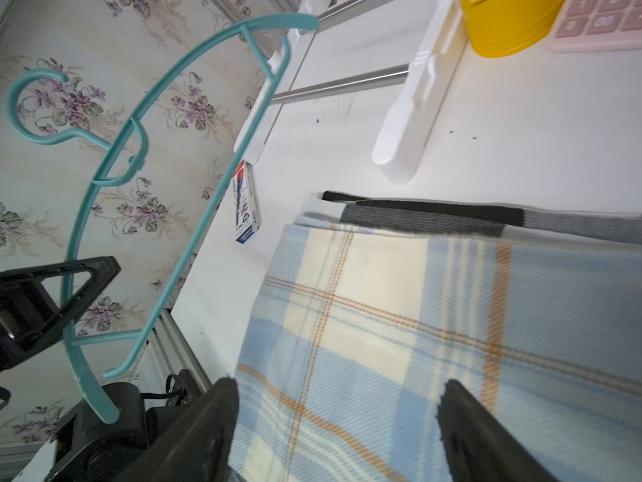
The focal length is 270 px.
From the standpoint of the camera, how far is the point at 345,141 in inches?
15.48

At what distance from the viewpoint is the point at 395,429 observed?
7.79 inches

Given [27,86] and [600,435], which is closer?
[600,435]

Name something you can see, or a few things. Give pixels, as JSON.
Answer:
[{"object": "teal plastic hanger", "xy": [134, 125]}]

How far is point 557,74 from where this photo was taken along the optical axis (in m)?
0.228

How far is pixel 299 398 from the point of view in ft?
0.839

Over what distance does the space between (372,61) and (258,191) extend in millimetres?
282

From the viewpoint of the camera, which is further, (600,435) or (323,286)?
(323,286)

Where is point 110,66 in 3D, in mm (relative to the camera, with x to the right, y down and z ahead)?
(-378, -293, 499)

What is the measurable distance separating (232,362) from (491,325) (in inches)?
13.73

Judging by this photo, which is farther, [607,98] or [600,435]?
[607,98]

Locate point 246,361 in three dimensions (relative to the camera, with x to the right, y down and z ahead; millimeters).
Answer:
(-87, 131, 320)

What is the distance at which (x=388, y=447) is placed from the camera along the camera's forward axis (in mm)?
197

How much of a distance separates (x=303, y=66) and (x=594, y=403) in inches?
24.58

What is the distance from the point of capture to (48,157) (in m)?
0.475

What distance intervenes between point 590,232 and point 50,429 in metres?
0.878

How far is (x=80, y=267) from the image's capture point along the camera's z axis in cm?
22.4

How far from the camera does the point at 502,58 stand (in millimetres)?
268
